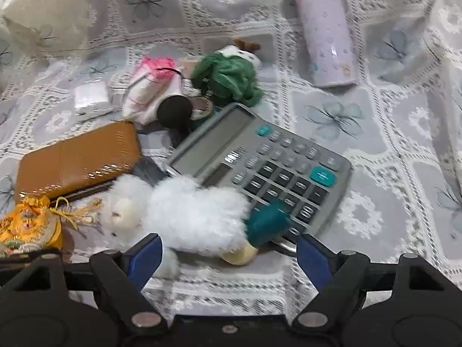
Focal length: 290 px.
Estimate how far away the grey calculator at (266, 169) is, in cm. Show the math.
True size ≈ 14.9 cm
Edges: (200, 127), (334, 213)
Apparent size = √((334 - 200)² + (213 - 127)²) = 159 px
Distance from the camera = focal length × true size / apparent size = 290 × 14.9 / 159 = 27.2 cm
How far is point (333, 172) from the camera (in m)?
0.25
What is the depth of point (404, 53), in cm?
32.5
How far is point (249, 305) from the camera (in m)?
0.18
